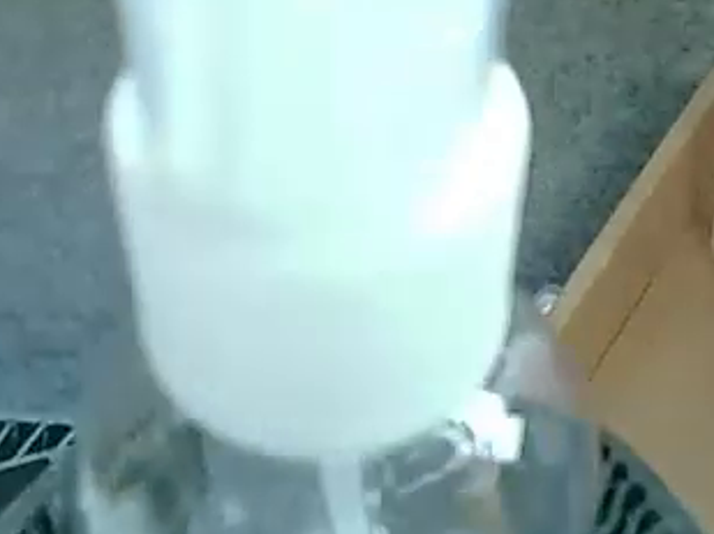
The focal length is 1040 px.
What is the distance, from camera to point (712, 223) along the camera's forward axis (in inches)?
11.31

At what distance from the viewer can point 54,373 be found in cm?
30.7

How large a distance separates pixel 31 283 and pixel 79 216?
27 millimetres

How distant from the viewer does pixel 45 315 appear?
1.048 ft

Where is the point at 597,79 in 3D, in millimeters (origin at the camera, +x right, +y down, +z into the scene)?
(78, -60, 332)

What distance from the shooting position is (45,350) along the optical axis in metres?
0.31

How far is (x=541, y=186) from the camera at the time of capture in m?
0.31

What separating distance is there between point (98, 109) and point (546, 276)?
171mm

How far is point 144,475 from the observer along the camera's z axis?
3.80 inches

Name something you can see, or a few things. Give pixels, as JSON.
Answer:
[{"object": "bottle", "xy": [315, 236]}]

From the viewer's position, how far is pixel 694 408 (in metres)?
0.26

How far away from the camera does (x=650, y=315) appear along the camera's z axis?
0.28m

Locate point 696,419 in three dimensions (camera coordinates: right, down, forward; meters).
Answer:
(0.086, 0.038, 0.261)

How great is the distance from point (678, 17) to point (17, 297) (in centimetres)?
23.1
